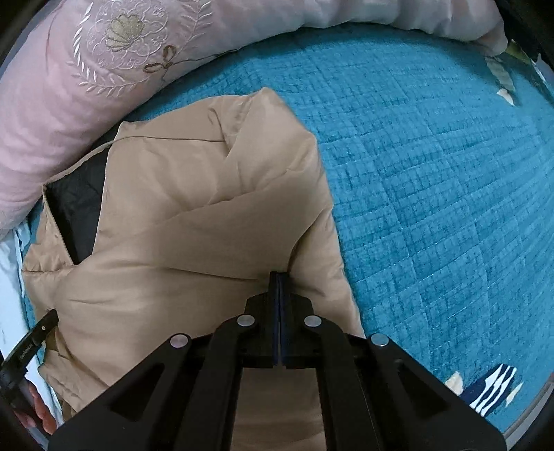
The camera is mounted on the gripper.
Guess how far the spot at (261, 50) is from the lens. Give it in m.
The spot at (261, 50) has a depth from the camera of 0.159 m.
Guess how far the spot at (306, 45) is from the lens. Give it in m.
The spot at (306, 45) has a depth from the camera of 0.155 m.
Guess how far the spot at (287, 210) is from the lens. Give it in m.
The spot at (287, 210) has a depth from the camera of 0.115 m.
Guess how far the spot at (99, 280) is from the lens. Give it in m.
The spot at (99, 280) has a depth from the camera of 0.129 m.
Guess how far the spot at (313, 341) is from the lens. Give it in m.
The spot at (313, 341) has a depth from the camera of 0.071 m.
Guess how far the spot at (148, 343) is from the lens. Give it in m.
The spot at (148, 343) has a depth from the camera of 0.120 m.
